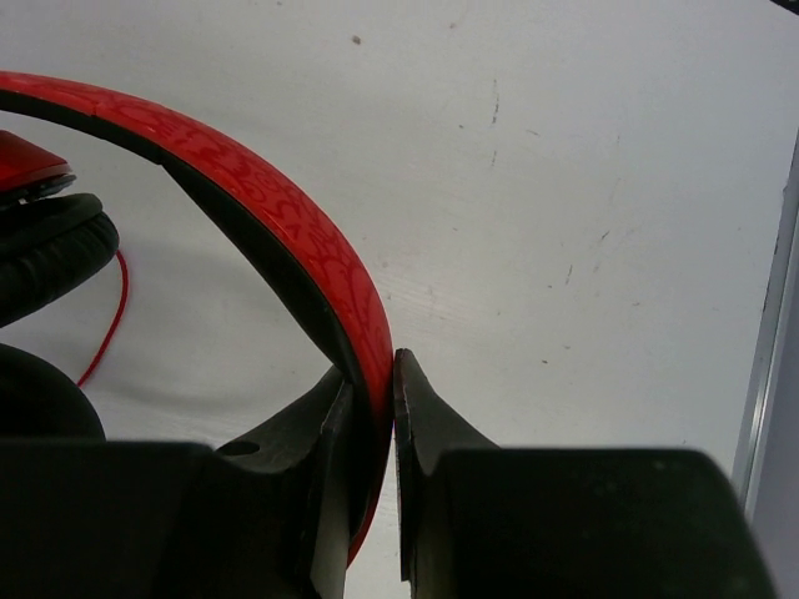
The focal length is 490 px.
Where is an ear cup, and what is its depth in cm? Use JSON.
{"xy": [59, 240], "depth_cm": 12.7}
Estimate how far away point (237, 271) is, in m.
0.318
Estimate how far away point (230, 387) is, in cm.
31.5
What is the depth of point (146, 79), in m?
0.308
